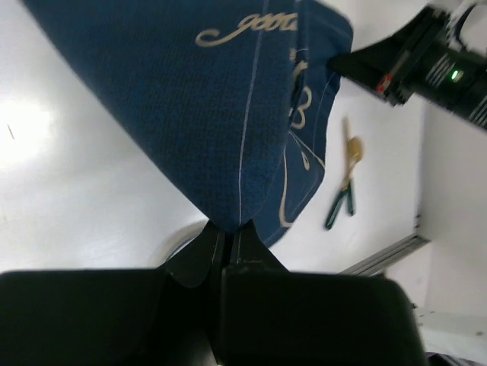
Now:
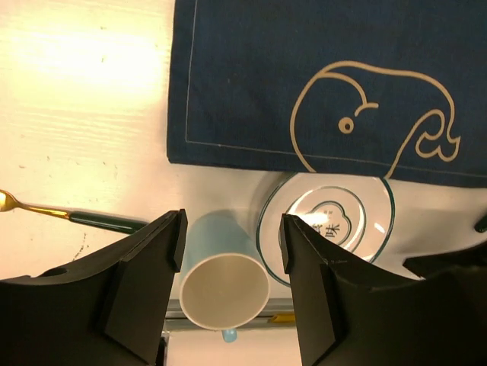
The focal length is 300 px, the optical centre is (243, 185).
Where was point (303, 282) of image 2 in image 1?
on the gripper
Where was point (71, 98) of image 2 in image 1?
out of view
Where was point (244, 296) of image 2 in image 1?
out of view
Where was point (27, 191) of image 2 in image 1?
out of view
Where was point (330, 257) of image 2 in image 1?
on the gripper
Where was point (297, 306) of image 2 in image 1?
on the gripper
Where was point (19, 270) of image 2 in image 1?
out of view
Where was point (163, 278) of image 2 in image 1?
on the gripper
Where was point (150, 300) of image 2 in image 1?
on the gripper
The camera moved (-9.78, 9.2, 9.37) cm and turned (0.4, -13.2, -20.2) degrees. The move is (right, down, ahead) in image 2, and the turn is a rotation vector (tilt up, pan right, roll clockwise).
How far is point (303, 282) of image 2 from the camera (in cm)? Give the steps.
Same point in image 1: it moves with the camera, so can't triangulate
Estimated depth ≈ 10.3 cm
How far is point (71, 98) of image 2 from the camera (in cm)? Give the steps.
Same point in image 1: out of view, so can't triangulate
Estimated depth ≈ 27.7 cm
